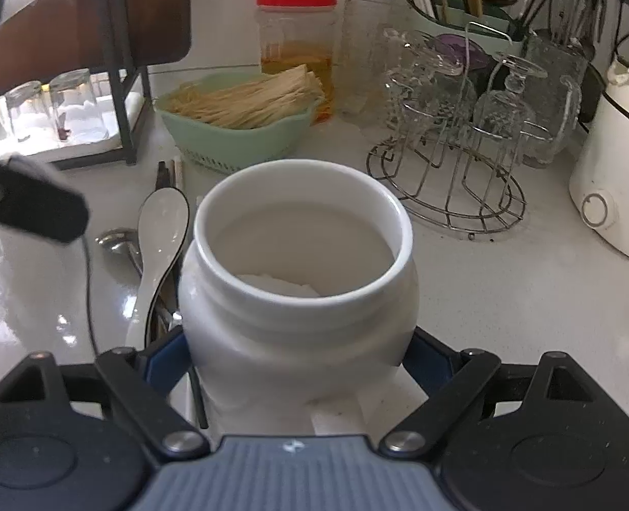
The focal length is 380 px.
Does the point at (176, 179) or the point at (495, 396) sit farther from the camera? The point at (176, 179).
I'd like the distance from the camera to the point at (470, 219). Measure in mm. 310 mm.
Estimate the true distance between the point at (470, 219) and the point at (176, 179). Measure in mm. 268 mm.
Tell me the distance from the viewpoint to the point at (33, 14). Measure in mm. 268 mm.
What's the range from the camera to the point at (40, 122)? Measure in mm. 336 mm.
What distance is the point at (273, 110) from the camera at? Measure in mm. 299 mm.
